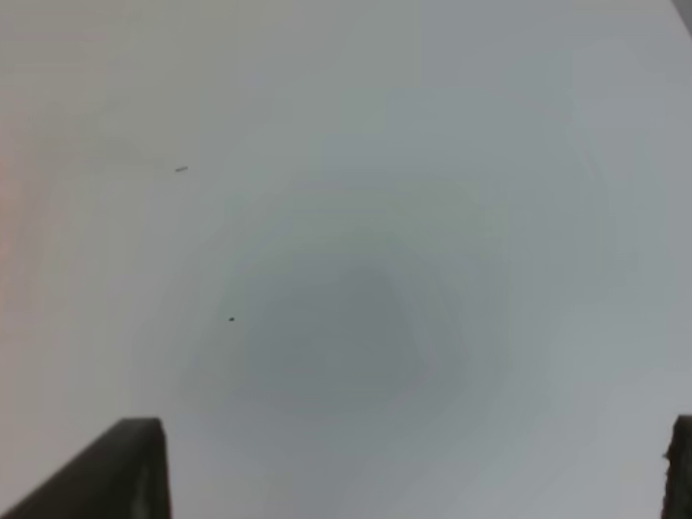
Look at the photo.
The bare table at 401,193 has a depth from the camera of 0.52 m.
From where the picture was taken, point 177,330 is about 0.47 m away.
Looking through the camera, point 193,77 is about 0.61 m away.
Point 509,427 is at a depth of 0.42 m.
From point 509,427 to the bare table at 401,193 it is 0.17 m.
